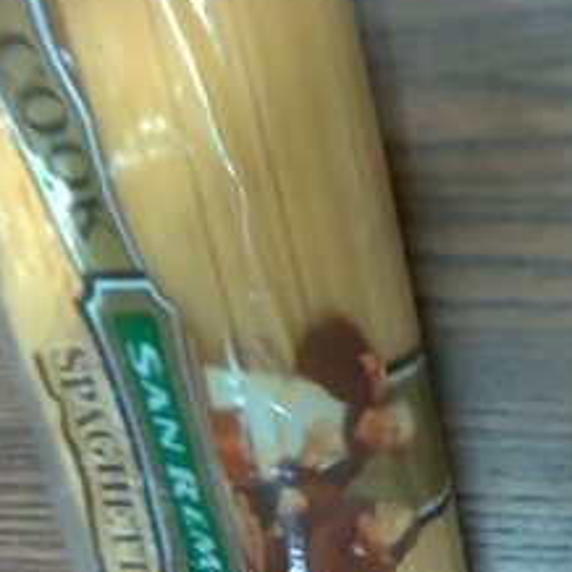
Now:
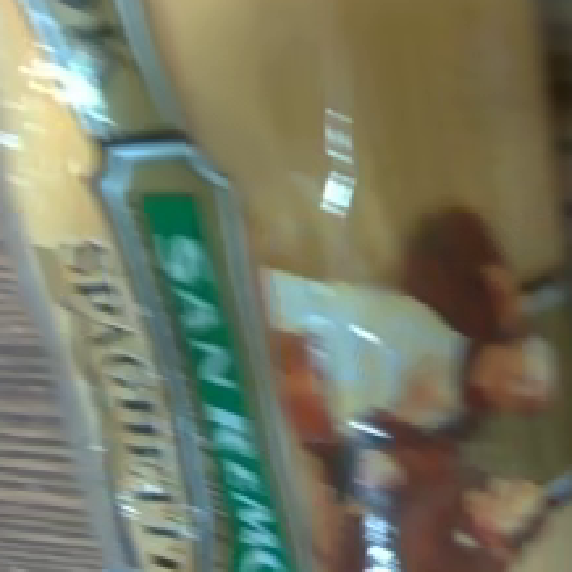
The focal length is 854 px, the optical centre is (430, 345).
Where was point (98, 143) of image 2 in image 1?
[84, 277]
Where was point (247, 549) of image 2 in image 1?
[200, 571]
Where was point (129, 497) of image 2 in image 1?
[107, 540]
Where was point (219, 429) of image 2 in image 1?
[176, 481]
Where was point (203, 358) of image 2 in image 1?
[162, 430]
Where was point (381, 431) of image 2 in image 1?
[290, 473]
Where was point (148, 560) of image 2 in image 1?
out of view
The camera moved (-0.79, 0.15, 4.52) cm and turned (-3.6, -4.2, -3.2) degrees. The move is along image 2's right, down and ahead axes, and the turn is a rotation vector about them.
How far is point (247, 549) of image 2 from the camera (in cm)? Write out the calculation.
Match in image 1: (200, 571)
Lens distortion: small
Without the rotation = (200, 571) rotated by (3.6, 4.2, 3.2) degrees = (258, 500)
Shift in y = 500 - 549 = -49 px
Pixels from centre = 500 - 345 = 155 px
Depth = (focal length · move down - pixels from centre · move ahead) / shift = (854 · 0.15 - 155 · 4.52) / (-49) = (128.1 - 700.6) / (-49) = -572.5 / (-49) = 11.7 cm
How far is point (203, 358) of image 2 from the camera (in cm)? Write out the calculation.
Match in image 1: (162, 430)
Lens distortion: small
Without the rotation = (162, 430) rotated by (3.6, 4.2, 3.2) degrees = (227, 362)
Shift in x = 227 - 203 = 24 px
Pixels from centre = 227 - 430 = -203 px
Depth = (focal length · move right - pixels from centre · move ahead) / shift = (854 · (-0.79) - (-203) · 4.52) / 24 = (-674.66 - (-917.56)) / 24 = 242.9 / 24 = 10.1 cm
